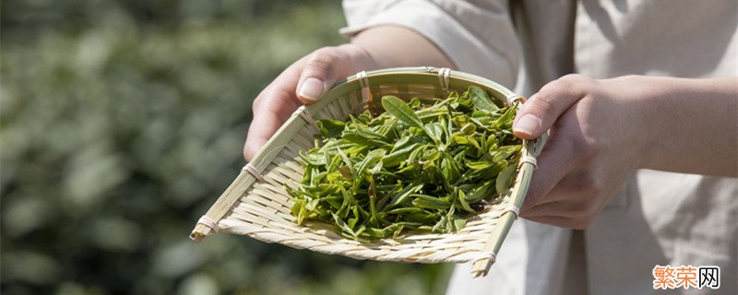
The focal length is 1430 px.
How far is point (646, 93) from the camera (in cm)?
100.5
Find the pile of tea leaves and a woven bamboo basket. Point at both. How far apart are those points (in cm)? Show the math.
Pile of tea leaves: pixel (409, 166), depth: about 101.4 cm
Woven bamboo basket: pixel (284, 169), depth: about 105.6 cm
Offset across the image: about 9.1 cm
Depth offset = 105.6 - 101.4 = 4.2 cm
Distance = sqrt(offset across the image^2 + depth offset^2) = sqrt(9.1^2 + 4.2^2) = 10.0 cm
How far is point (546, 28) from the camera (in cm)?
115.8
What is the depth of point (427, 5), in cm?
117.3
